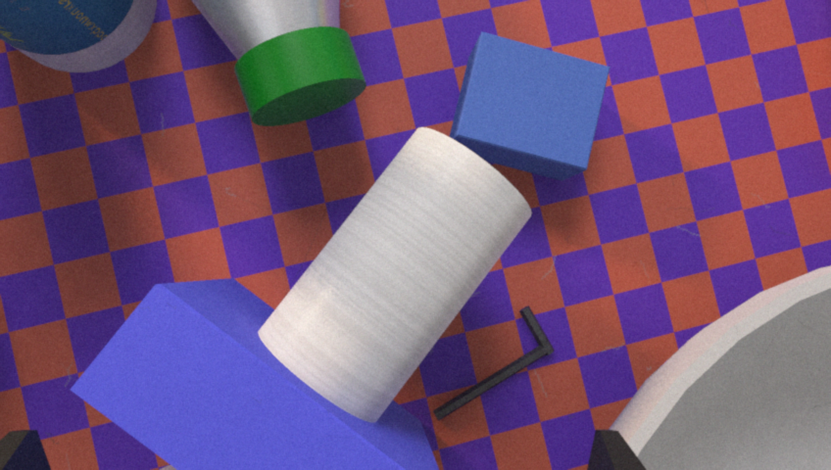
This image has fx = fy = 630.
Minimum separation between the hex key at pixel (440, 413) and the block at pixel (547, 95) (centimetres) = 3.8
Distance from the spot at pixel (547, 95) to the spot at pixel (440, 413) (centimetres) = 9.1
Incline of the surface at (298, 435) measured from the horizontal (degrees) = 0
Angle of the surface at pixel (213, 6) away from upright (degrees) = 31
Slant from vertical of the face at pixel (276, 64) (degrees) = 73
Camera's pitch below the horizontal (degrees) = 84
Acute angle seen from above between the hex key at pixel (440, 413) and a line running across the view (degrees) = 30
